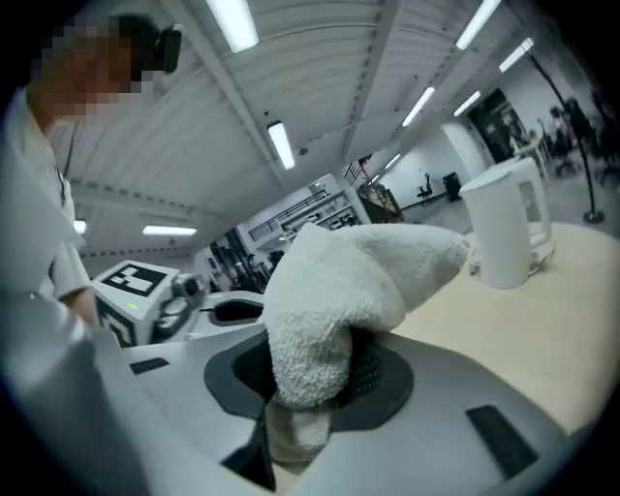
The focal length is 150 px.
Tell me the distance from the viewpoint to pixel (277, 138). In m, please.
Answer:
1.700 meters
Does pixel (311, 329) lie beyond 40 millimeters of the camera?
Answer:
yes
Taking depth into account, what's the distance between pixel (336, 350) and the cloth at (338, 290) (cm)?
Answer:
3.2 centimeters
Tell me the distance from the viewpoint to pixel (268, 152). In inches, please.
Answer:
85.4 inches
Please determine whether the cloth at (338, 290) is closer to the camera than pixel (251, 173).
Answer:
yes
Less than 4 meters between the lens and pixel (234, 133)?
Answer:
yes
